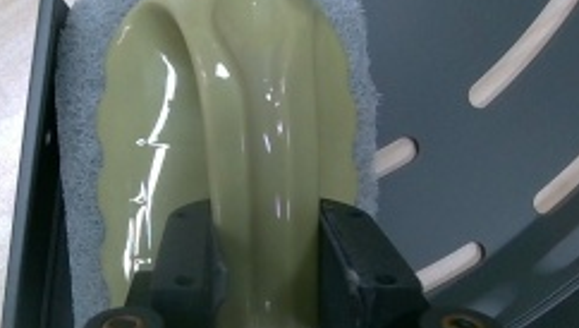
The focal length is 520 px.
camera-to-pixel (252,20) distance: 10 cm
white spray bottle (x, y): No white spray bottle in this image
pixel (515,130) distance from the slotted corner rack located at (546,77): 2 cm
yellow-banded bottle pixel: Not visible
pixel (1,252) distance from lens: 14 cm
